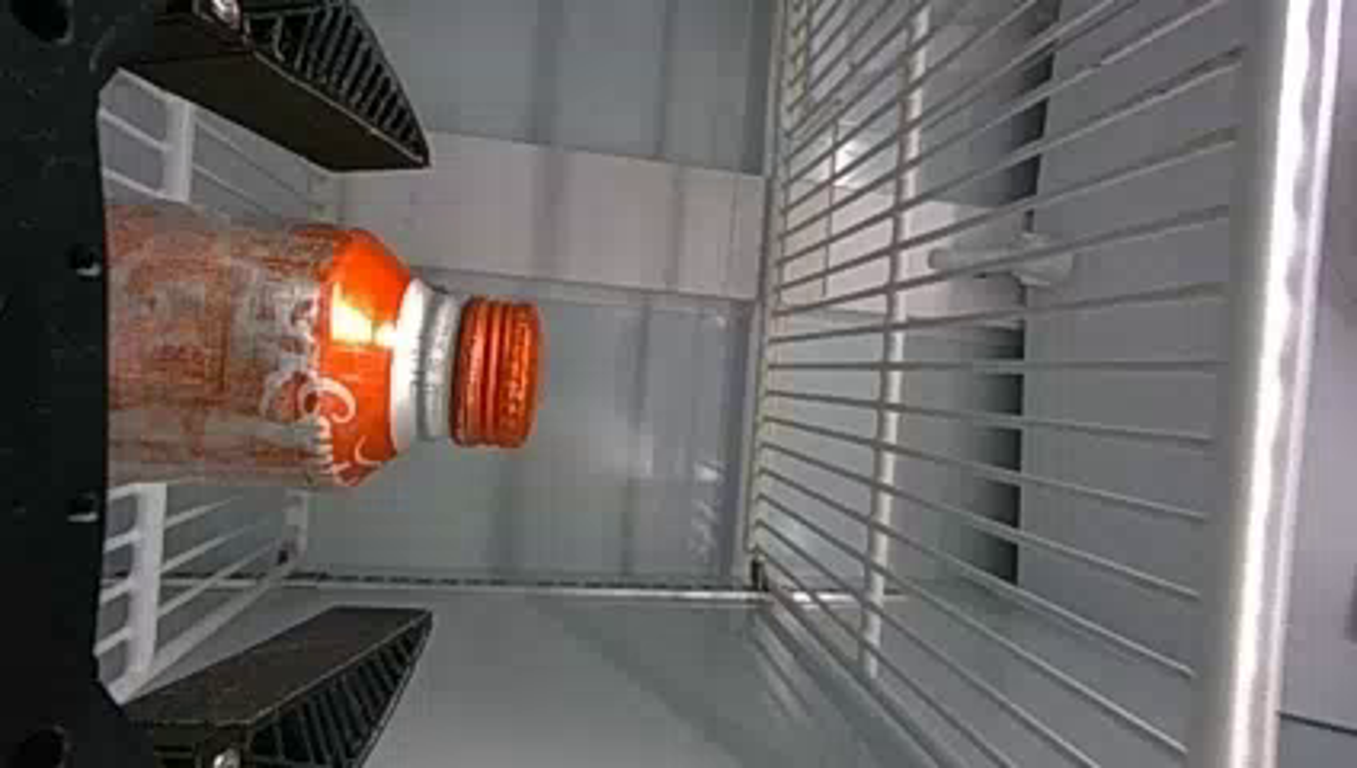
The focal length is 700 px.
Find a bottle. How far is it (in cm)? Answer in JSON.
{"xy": [299, 363], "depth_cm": 14.3}
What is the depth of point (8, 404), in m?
0.072
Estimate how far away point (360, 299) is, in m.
0.150
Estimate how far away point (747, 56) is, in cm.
48.4
